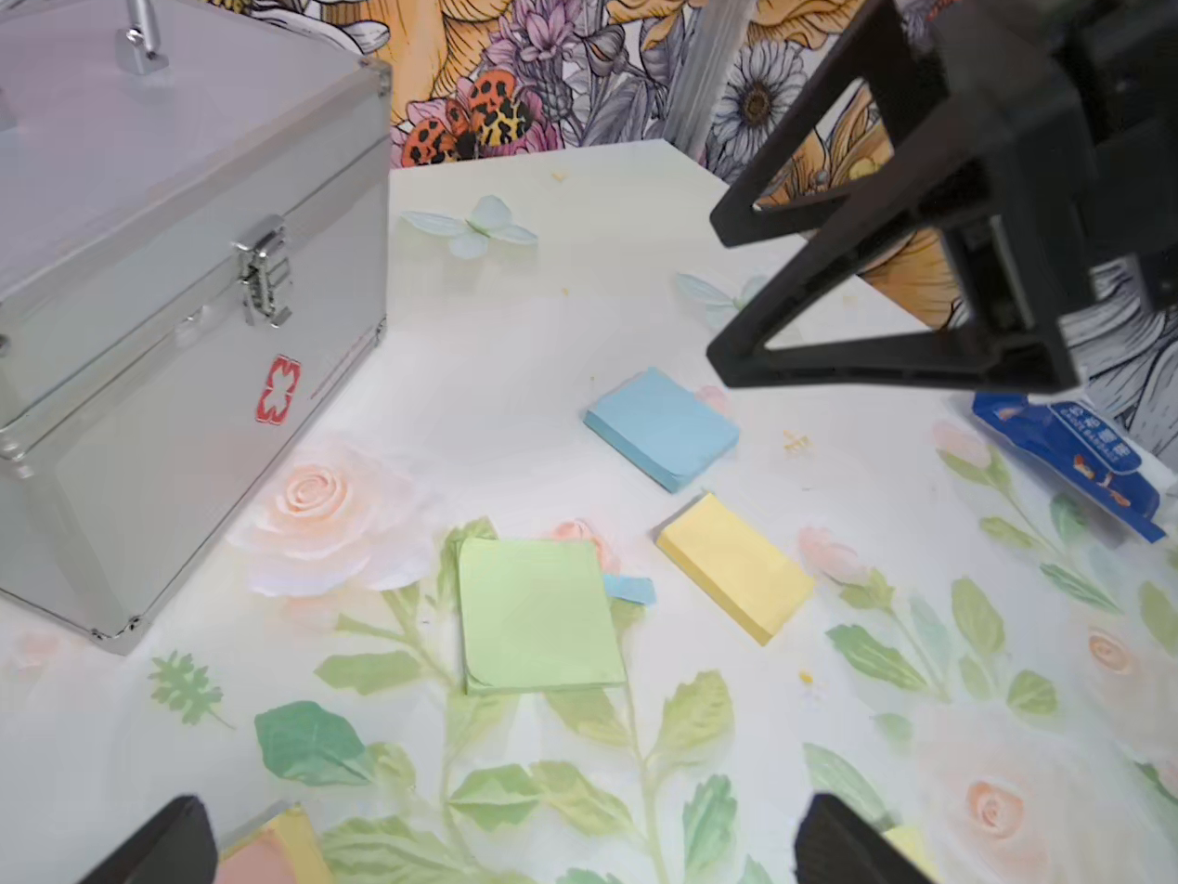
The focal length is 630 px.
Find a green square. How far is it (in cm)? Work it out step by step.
Pixel: (540, 638)
Edges: (536, 540), (546, 690)
Span in the image = √((546 − 536)² + (690 − 540)²) = 150 px
Actual span ≈ 7.7 cm
Distance from the camera = focal length × actual span / span in the image = 630 × 7.7 / 150 = 32.3 cm
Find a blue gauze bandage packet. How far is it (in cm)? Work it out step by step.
Pixel: (1060, 433)
Edges: (1063, 477), (1105, 419)
Span in the image = √((1105 − 1063)² + (477 − 419)²) = 72 px
Actual span ≈ 5.3 cm
Distance from the camera = focal length × actual span / span in the image = 630 × 5.3 / 72 = 46.4 cm
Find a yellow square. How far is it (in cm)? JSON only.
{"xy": [726, 556], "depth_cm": 35.7}
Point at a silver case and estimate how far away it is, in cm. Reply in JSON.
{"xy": [70, 490], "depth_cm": 20.9}
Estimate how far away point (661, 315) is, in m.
0.525
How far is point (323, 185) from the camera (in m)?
0.297
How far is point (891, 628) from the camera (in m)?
0.357
